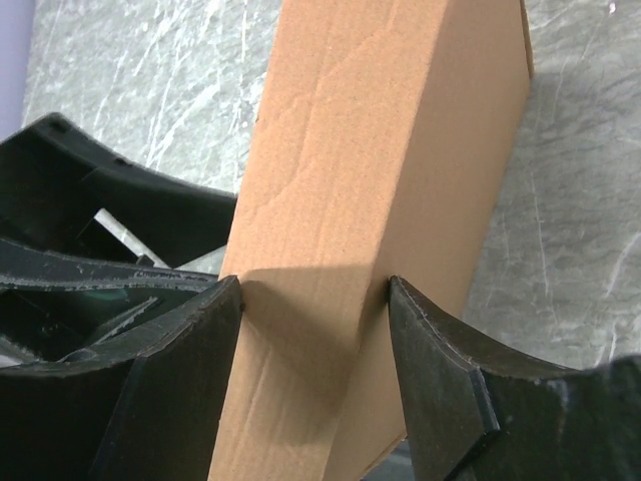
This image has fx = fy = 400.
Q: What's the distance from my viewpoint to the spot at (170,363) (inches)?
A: 3.3
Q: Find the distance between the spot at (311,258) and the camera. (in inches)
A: 5.4
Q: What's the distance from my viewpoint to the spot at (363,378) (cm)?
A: 14.1
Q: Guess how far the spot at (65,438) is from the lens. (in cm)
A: 5.5
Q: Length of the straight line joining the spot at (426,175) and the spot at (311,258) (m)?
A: 0.055
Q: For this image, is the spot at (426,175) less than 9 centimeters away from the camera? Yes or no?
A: No
